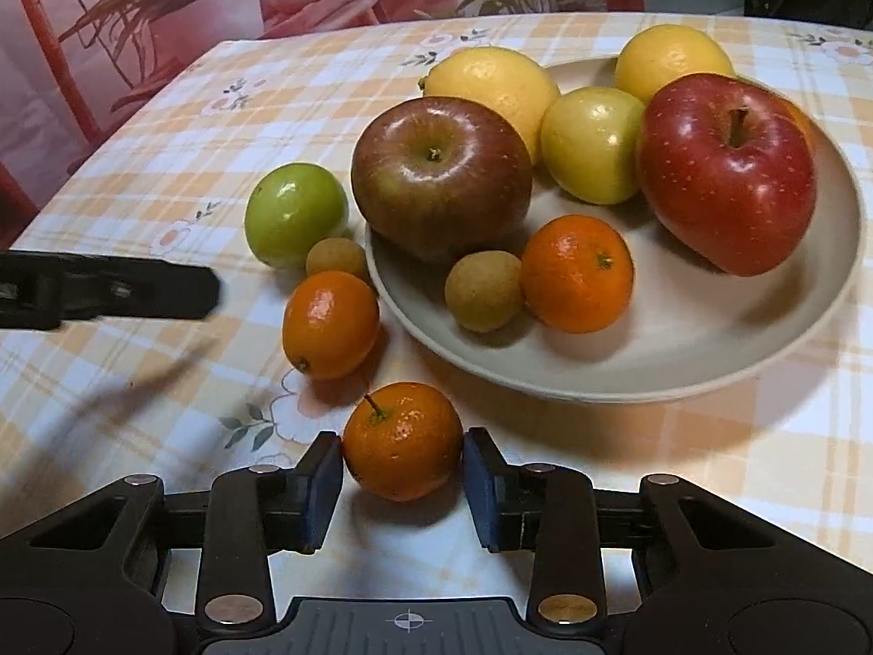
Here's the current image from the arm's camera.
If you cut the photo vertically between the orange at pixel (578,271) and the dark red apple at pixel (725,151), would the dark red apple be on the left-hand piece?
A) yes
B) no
B
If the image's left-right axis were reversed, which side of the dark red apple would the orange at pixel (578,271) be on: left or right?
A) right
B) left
A
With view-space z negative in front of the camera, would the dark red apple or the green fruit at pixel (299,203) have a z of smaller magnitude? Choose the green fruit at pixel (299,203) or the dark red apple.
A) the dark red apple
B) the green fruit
A
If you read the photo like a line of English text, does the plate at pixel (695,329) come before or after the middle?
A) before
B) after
B
